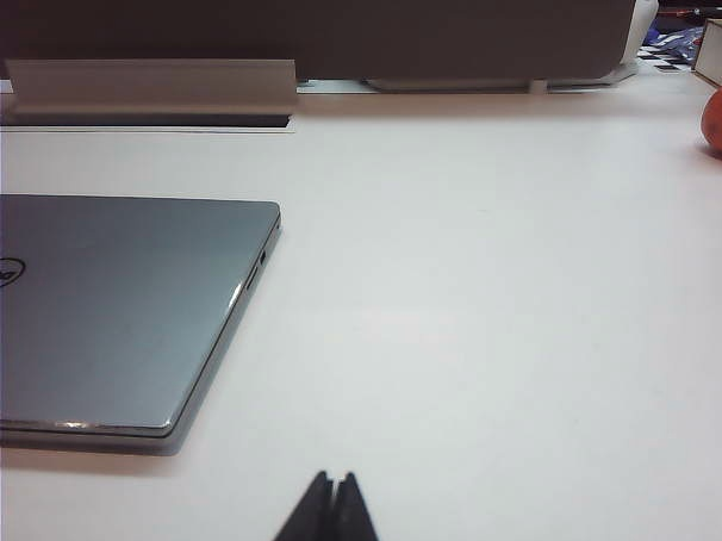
**Would the Dell logo remain out ahead of the end effector after it moves 10 cm forward? True or false?**
True.

**Would the laptop @ (125, 292) remain out ahead of the end effector after it moves 43 cm forward? True or false?**
False.

**I need to line up with the laptop @ (125, 292). How far sideways in centimeters?**
15.6 cm to the left or so.

**can u tell if the Dell logo is left or right of gripper**
That's left.

